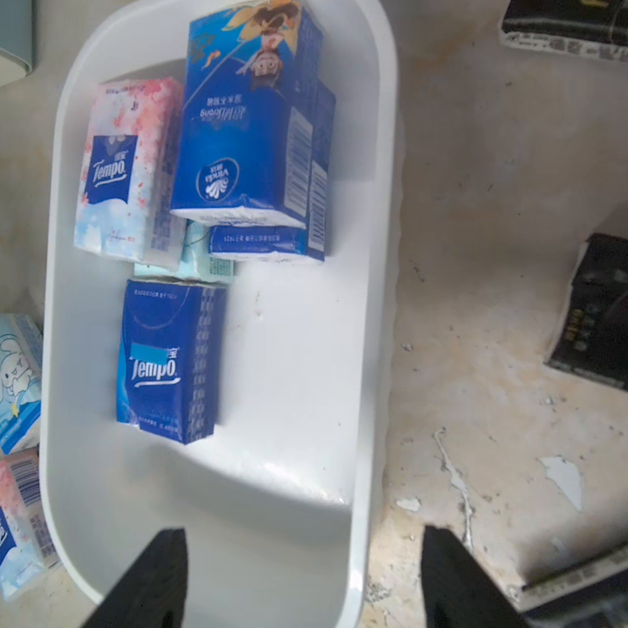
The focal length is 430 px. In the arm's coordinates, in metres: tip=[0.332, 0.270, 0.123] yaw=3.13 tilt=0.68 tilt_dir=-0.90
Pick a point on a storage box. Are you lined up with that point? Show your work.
Storage box: at (288, 399)
Spot straight below the gripper: (354, 488)
Error right in the image ≈ -0.054 m
Error up in the image ≈ 0.015 m
Image right, in the arm's axes = (cos(yaw), sin(yaw)) = (cos(3.13), sin(3.13)) = (-1.000, 0.012)
Image up, in the arm's axes = (-sin(yaw), cos(yaw)) = (-0.012, -1.000)
Move = error right · image right + error up · image up = -0.054 · (-1.000, 0.012) + 0.015 · (-0.012, -1.000) = (0.054, -0.016) m
Target = tip + move = (0.332, 0.270) + (0.054, -0.016) = (0.386, 0.254) m
Length of the move = √(0.054² + (-0.016)²) = 0.056 m
Lined up (within 0.02 m)? 0.056 ≥ 0.02, so no
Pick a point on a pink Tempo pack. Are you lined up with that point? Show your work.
Pink Tempo pack: at (122, 169)
Spot straight below the gripper: (354, 488)
Error right in the image ≈ -0.099 m
Error up in the image ≈ 0.111 m
Image right, in the arm's axes = (cos(yaw), sin(yaw)) = (cos(3.13), sin(3.13)) = (-1.000, 0.012)
Image up, in the arm's axes = (-sin(yaw), cos(yaw)) = (-0.012, -1.000)
Move = error right · image right + error up · image up = -0.099 · (-1.000, 0.012) + 0.111 · (-0.012, -1.000) = (0.098, -0.112) m
Target = tip + move = (0.332, 0.270) + (0.098, -0.112) = (0.430, 0.158) m
Length of the move = √(0.098² + (-0.112)²) = 0.149 m
Lined up (within 0.02 m)? 0.149 ≥ 0.02, so no
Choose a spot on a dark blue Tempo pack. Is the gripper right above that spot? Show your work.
Dark blue Tempo pack: at (170, 361)
Spot straight below the gripper: (354, 488)
Error right in the image ≈ -0.103 m
Error up in the image ≈ 0.034 m
Image right, in the arm's axes = (cos(yaw), sin(yaw)) = (cos(3.13), sin(3.13)) = (-1.000, 0.012)
Image up, in the arm's axes = (-sin(yaw), cos(yaw)) = (-0.012, -1.000)
Move = error right · image right + error up · image up = -0.103 · (-1.000, 0.012) + 0.034 · (-0.012, -1.000) = (0.103, -0.035) m
Target = tip + move = (0.332, 0.270) + (0.103, -0.035) = (0.435, 0.235) m
Length of the move = √(0.103² + (-0.035)²) = 0.109 m
Lined up (within 0.02 m)? 0.109 ≥ 0.02, so no
